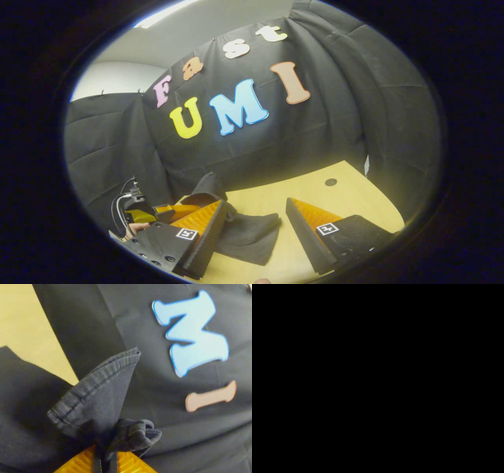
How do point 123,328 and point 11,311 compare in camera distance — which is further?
point 123,328

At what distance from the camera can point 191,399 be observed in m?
0.68

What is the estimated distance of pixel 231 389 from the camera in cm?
67.3

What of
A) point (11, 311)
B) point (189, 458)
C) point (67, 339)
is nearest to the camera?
point (11, 311)

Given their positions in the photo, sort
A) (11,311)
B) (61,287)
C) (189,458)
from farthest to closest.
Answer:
(189,458)
(61,287)
(11,311)

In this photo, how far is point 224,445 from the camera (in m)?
0.68

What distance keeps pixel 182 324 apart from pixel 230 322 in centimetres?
21.3

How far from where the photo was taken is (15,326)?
221mm

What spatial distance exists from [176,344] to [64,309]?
1.314 feet

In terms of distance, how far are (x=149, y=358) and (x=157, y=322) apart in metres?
0.15

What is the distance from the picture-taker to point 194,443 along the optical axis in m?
0.71

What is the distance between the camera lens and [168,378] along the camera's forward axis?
0.62 metres

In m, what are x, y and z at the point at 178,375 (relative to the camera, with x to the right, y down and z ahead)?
(0.209, -0.014, 0.617)

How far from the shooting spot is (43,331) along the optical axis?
1.035ft

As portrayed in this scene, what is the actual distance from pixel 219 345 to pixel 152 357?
277mm

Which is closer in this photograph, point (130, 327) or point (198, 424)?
point (130, 327)

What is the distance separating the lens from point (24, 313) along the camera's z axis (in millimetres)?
242

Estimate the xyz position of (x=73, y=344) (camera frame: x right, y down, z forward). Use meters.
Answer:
(-0.181, -0.137, 0.522)

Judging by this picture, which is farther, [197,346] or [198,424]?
[198,424]

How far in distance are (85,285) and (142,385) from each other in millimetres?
463

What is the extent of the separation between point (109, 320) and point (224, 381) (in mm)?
586

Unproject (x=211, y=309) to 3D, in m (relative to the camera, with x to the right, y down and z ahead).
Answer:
(0.309, -0.266, 0.451)

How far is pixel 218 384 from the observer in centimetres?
65.3
